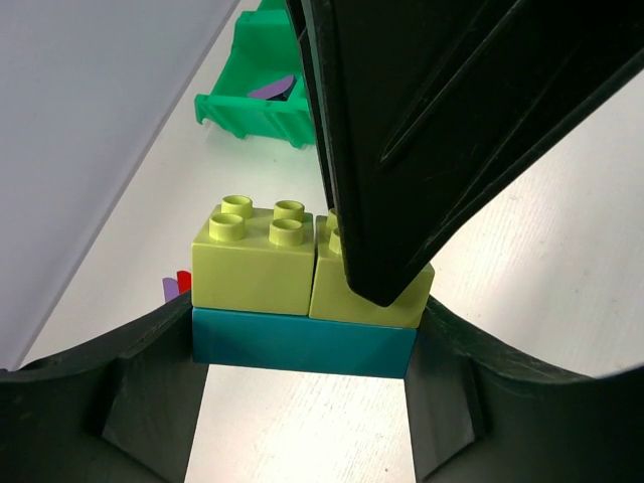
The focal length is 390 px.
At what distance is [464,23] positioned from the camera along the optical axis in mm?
69

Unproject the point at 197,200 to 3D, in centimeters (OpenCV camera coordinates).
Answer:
(-15.1, -5.9, 49.5)

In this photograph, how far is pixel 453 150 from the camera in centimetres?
7.9

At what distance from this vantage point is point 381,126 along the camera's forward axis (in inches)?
3.03

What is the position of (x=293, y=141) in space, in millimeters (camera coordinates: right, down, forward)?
(-28, -119, 441)

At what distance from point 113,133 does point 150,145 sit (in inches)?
2.01

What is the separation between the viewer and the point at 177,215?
500 millimetres

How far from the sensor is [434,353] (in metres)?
0.082

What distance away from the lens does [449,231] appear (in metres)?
0.088

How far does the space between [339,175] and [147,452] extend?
0.062 meters

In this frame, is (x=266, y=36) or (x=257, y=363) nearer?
(x=257, y=363)

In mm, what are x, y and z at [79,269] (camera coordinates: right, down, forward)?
(-326, 29, 535)

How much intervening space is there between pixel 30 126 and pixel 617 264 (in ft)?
2.053

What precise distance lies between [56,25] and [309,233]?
0.536 m

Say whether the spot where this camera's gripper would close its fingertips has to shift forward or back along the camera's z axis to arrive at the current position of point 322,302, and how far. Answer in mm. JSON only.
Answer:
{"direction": "back", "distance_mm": 47}

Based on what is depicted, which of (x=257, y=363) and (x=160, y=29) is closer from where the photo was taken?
(x=257, y=363)

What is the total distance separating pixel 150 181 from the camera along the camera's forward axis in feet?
1.779

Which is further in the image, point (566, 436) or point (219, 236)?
point (219, 236)

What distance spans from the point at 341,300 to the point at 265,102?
340 millimetres

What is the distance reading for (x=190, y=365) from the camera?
0.087 metres

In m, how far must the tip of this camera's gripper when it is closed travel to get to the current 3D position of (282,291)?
0.048

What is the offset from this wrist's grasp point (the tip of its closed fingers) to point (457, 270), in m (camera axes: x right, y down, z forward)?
(0.129, 0.003, 0.197)

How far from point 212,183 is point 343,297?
16.86 inches

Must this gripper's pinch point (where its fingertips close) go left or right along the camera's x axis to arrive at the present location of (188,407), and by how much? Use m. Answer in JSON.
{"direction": "left", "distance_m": 0.023}

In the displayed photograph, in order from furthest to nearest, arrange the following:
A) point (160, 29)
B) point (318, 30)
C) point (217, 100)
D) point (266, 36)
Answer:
point (160, 29)
point (266, 36)
point (217, 100)
point (318, 30)

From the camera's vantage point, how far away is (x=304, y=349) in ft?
0.352

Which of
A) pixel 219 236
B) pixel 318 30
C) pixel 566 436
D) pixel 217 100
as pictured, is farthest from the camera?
pixel 217 100
